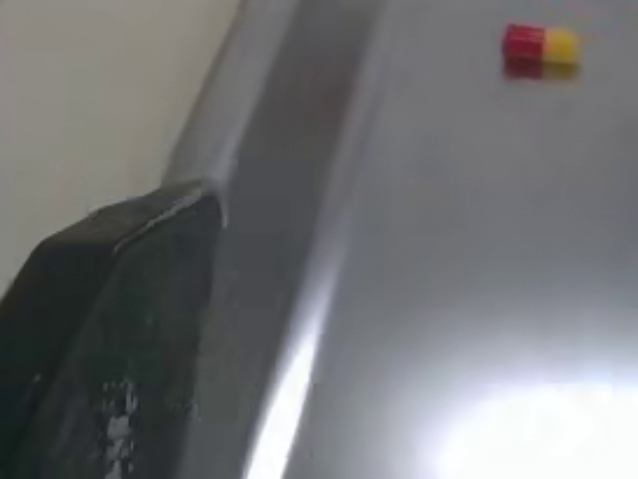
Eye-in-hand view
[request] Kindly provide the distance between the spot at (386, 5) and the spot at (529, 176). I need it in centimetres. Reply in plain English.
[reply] From the spot at (386, 5) to the spot at (529, 176) it is 6.0 centimeters.
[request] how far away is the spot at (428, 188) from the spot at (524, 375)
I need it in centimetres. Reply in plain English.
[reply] The 3D distance between the spot at (524, 375) and the spot at (428, 188) comes to 4.6 centimeters.
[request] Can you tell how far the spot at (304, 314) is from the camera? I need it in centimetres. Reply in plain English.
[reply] The spot at (304, 314) appears at a camera distance of 18.6 centimeters.
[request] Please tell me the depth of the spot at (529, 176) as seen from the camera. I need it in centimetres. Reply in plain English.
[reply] The z-distance from the camera to the spot at (529, 176) is 19.3 centimeters.
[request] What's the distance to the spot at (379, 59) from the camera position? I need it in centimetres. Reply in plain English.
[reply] In camera coordinates, the spot at (379, 59) has a depth of 21.6 centimeters.
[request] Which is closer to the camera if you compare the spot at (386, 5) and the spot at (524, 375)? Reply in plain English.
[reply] Measured from the camera, the closer of the spot at (386, 5) and the spot at (524, 375) is the spot at (524, 375).
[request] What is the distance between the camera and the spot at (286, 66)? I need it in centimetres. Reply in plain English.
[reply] Looking through the camera, the spot at (286, 66) is about 19.2 centimeters away.
